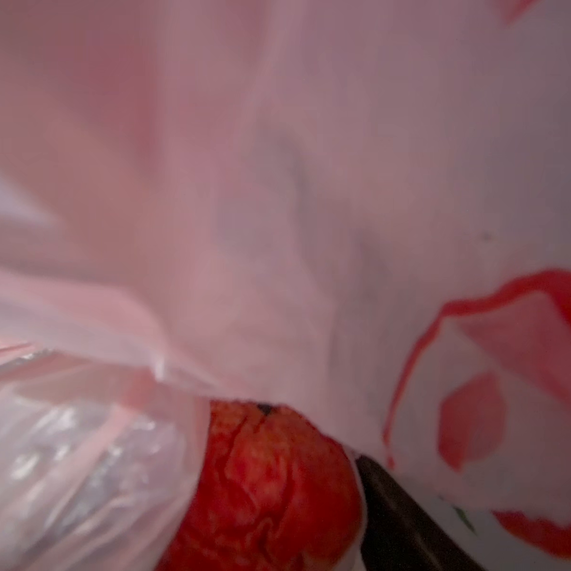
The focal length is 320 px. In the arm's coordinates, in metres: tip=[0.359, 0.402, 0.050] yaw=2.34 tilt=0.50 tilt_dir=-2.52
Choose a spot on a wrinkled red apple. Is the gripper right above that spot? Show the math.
Wrinkled red apple: pixel (270, 493)
Where the gripper would land: (242, 469)
Gap right in the picture ≈ 0.004 m
Gap up in the picture ≈ 0.004 m
Picture right, in the arm's axes = (cos(yaw), sin(yaw)) = (cos(2.34), sin(2.34)) = (-0.696, 0.718)
Picture up, in the arm's axes = (-sin(yaw), cos(yaw)) = (-0.718, -0.696)
Move = gap right × picture right + gap up × picture up = 0.004 × (-0.696, 0.718) + 0.004 × (-0.718, -0.696) = (-0.006, 0.000) m
Target = tip + move = (0.359, 0.402) + (-0.006, 0.000) = (0.353, 0.402) m
Distance to move = √((-0.006)² + 0.000²) = 0.006 m
Lined up (within 0.02 m)? 0.006 < 0.02, so yes
